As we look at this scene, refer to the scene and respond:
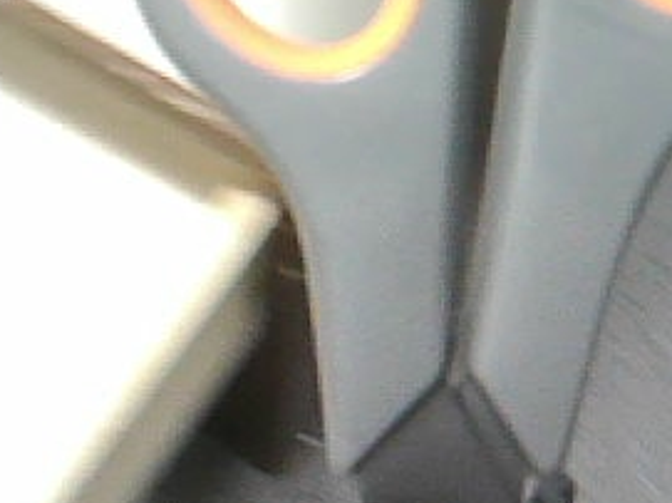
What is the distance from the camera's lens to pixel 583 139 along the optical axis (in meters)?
0.098

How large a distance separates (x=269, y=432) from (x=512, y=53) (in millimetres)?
331

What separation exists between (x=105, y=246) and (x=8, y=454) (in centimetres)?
6.6

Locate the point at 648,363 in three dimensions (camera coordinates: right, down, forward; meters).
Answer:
(0.130, 0.046, 0.499)

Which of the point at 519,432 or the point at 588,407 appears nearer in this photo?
the point at 519,432

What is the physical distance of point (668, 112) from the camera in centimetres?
9.8

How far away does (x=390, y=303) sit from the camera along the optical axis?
10.2 cm

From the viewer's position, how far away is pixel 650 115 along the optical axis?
98 millimetres

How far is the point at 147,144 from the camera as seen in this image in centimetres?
37.8

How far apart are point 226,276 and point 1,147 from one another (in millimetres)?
105

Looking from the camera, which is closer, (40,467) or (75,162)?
(40,467)

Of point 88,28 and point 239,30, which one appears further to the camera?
point 88,28

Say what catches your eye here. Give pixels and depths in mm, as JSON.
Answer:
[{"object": "scissors", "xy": [417, 204], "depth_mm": 100}]

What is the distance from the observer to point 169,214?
0.368 m

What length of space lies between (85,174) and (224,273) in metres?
0.085

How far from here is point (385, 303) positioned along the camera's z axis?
10.2cm

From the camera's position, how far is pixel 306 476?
0.459 metres

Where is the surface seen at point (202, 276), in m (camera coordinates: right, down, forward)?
(-0.033, 0.006, 0.306)
